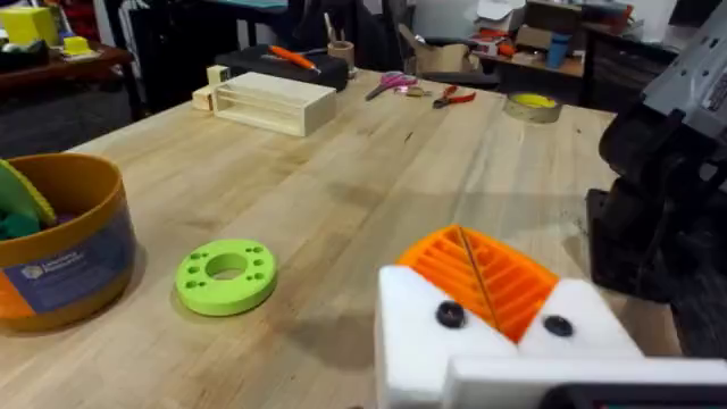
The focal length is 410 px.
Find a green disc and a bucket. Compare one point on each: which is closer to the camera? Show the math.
Green disc: pixel (227, 274), depth: about 39.3 cm
Bucket: pixel (57, 250), depth: about 29.5 cm
Depths: 29.5 < 39.3
Closer to the camera: bucket
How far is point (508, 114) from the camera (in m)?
0.816
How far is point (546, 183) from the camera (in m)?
0.589
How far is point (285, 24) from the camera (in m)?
1.617
